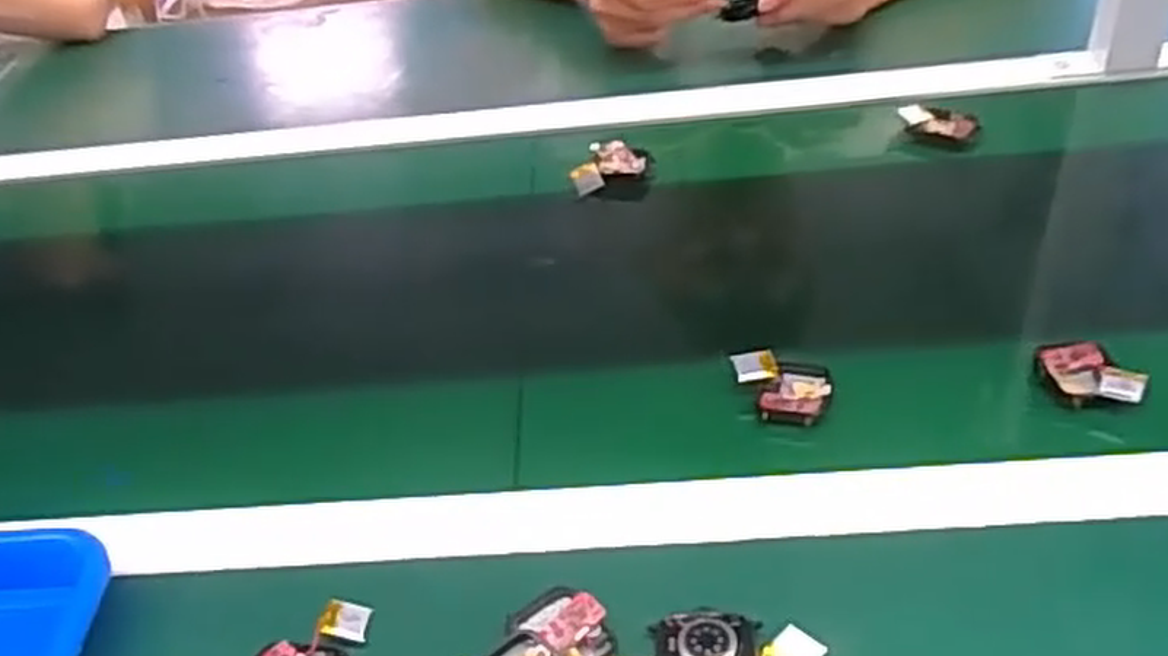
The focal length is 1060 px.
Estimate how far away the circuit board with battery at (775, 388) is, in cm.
58.5
